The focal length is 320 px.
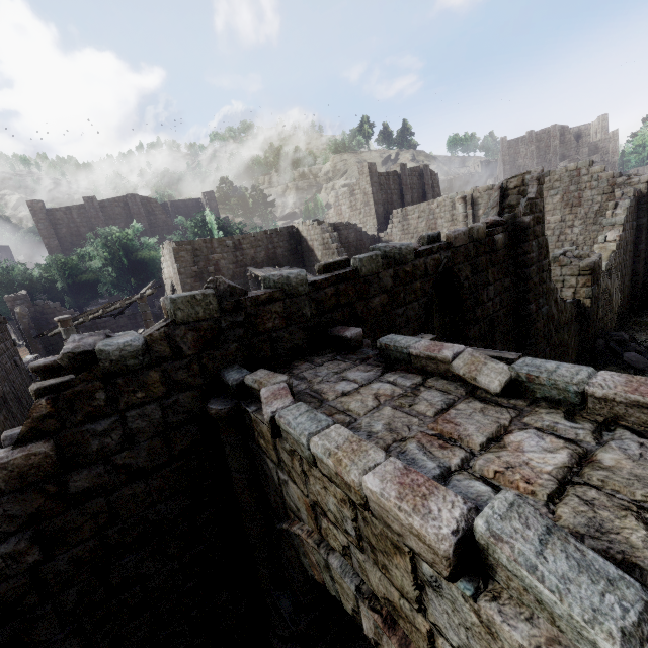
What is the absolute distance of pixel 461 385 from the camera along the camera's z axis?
321 centimetres

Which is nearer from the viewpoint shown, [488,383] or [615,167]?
[488,383]

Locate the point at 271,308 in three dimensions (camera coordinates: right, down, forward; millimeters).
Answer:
(-737, -222, 4582)

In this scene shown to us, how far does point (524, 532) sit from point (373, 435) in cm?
138

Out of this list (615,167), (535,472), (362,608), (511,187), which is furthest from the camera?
(615,167)

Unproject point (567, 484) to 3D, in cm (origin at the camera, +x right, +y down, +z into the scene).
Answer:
(141, 93, 188)

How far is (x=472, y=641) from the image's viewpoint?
1495 millimetres

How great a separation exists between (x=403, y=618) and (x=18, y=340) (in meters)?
42.1

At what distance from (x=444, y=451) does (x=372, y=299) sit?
12.2 ft

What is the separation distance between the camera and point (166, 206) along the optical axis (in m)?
48.8

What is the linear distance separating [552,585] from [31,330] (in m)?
32.2

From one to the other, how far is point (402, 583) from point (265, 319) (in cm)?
335

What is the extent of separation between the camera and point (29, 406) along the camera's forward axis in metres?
15.0

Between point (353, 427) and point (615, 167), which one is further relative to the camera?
point (615, 167)

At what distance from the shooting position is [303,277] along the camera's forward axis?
475cm

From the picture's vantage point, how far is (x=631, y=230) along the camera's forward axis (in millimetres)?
17625

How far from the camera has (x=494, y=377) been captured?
2875mm

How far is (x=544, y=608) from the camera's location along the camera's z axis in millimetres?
1272

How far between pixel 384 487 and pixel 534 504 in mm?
845

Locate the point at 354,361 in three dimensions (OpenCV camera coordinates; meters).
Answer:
(0.41, 0.51, 4.33)

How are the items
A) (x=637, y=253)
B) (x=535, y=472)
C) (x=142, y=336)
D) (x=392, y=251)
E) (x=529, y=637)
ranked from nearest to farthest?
(x=529, y=637) < (x=535, y=472) < (x=142, y=336) < (x=392, y=251) < (x=637, y=253)

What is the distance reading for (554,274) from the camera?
1353 cm

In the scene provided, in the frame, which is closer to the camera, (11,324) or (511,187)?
(511,187)
